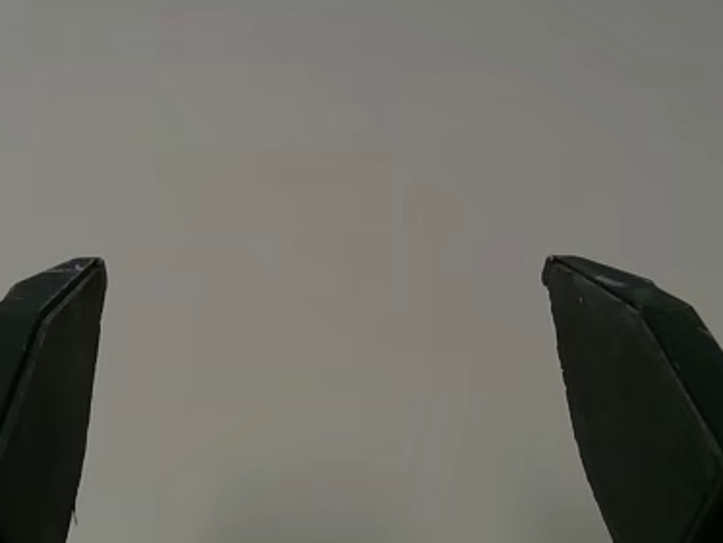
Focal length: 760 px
closer to camera (pixel [118, 522] vs pixel [640, 248]) ... pixel [118, 522]
deeper of pixel [242, 400] and pixel [611, 219] ... pixel [611, 219]
farther of pixel [325, 356] and pixel [203, 209] ... pixel [203, 209]
pixel [240, 428] depth (from camera) (centimeters) ... 22.0
